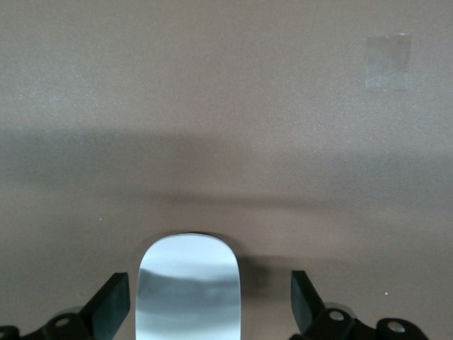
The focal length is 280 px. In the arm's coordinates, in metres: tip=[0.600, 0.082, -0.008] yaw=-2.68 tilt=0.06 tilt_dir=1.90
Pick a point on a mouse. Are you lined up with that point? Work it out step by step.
Mouse: at (187, 284)
Where the gripper would land: (211, 276)
Gap right in the image: about -0.012 m
Gap up in the image: about 0.004 m
Image right, in the arm's axes = (cos(yaw), sin(yaw)) = (cos(-2.68), sin(-2.68)) = (-0.895, -0.445)
Image up, in the arm's axes = (-sin(yaw), cos(yaw)) = (0.445, -0.895)
Move = gap right * image right + gap up * image up = -0.012 * (-0.895, -0.445) + 0.004 * (0.445, -0.895) = (0.013, 0.002) m
New position = tip + move = (0.600, 0.082) + (0.013, 0.002) = (0.613, 0.084) m
Distance to move = sqrt(0.013^2 + 0.002^2) = 0.013 m
Lined up (within 0.02 m)? 0.013 < 0.02, so yes
